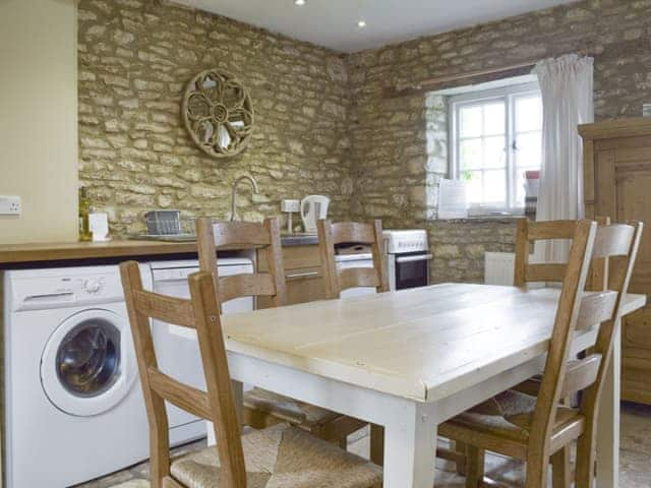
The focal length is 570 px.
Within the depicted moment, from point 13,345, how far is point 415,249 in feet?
9.76

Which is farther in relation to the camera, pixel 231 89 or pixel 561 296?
pixel 231 89

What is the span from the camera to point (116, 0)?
3.53 m

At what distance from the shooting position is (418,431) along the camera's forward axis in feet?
3.54

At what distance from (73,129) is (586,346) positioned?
2.94 meters

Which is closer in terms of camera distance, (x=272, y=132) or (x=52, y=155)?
(x=52, y=155)

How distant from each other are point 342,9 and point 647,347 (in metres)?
2.89

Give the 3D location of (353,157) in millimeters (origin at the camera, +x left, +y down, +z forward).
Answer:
(-253, -787, 5168)

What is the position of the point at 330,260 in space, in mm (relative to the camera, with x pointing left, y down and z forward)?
(-19, 69, 2340)

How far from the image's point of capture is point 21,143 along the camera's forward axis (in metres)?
3.13

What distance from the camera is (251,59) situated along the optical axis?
14.2 feet

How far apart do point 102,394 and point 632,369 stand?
2733 millimetres

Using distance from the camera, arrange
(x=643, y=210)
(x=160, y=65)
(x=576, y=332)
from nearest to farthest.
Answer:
1. (x=576, y=332)
2. (x=643, y=210)
3. (x=160, y=65)

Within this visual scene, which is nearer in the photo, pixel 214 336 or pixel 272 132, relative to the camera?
pixel 214 336

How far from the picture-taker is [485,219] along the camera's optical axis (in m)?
4.34

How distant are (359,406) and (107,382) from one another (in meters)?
1.74

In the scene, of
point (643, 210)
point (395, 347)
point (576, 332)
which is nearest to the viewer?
point (395, 347)

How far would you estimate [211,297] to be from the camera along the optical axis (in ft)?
3.29

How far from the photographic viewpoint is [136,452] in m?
2.61

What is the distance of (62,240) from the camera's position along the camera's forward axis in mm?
3291

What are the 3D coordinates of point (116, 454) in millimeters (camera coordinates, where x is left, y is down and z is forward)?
(930, 939, 2541)

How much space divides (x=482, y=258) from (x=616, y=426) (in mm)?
2421

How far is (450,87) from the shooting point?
448 centimetres
